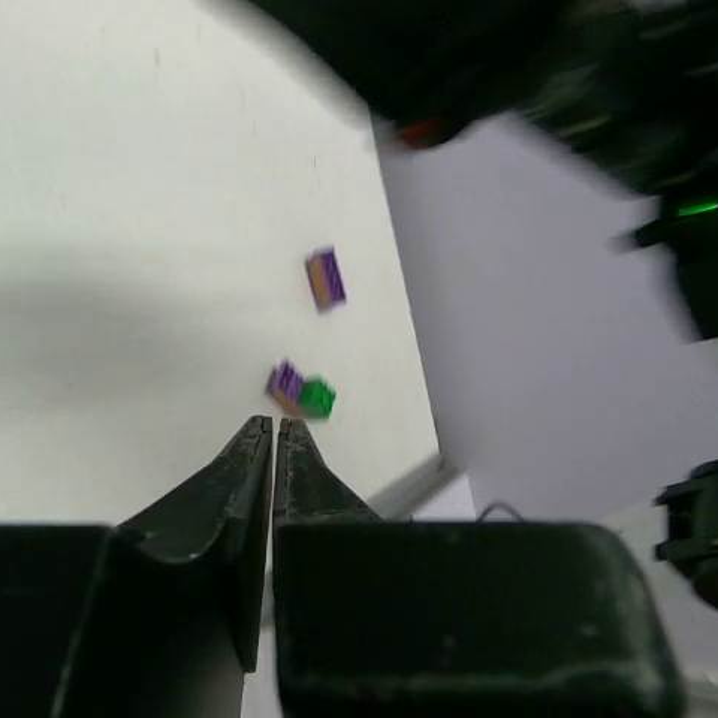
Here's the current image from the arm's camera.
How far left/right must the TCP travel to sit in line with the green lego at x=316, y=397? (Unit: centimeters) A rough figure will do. 2 right
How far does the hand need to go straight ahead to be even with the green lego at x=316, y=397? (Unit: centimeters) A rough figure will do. 26
